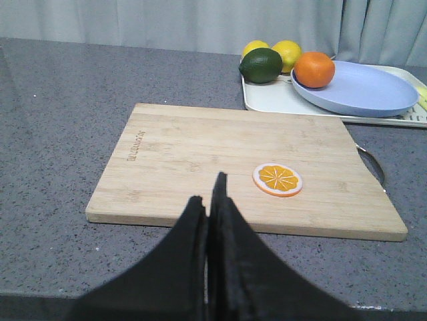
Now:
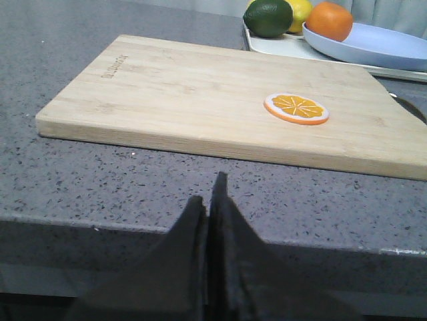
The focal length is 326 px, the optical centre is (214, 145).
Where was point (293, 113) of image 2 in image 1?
[274, 186]
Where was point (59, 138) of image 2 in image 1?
[102, 223]
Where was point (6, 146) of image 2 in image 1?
[67, 234]
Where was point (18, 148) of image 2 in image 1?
[76, 235]
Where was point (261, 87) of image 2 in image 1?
[251, 156]
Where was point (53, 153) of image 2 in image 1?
[100, 237]
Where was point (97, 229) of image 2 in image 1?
hidden
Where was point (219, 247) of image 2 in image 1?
on the gripper
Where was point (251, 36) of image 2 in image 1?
[247, 84]
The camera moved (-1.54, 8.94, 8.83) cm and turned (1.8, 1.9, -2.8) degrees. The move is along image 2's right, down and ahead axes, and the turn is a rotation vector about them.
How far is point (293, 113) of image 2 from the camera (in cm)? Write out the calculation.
In image 1: (274, 186)
Lens distortion: small
Without the rotation = (274, 186) rotated by (-1.8, -1.9, 2.8) degrees = (261, 199)
Parallax in y = 199 - 113 = 86 px
Pixels from centre = 199 - 145 = 54 px
Depth = (focal length × move down - pixels from centre × move ahead) / parallax = (326 × 8.94 - 54 × 8.83) / 86 = (2914.44 - 476.82) / 86 = 2437.62 / 86 = 28.3 cm
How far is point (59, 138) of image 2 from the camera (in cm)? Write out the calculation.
In image 1: (102, 223)
Lens distortion: small
Without the rotation = (102, 223) rotated by (-1.8, -1.9, 2.8) degrees = (85, 229)
Parallax in y = 229 - 138 = 91 px
Pixels from centre = 229 - 145 = 84 px
Depth = (focal length × move down - pixels from centre × move ahead) / parallax = (326 × 8.94 - 84 × 8.83) / 91 = (2914.44 - 741.72) / 91 = 2172.72 / 91 = 23.9 cm
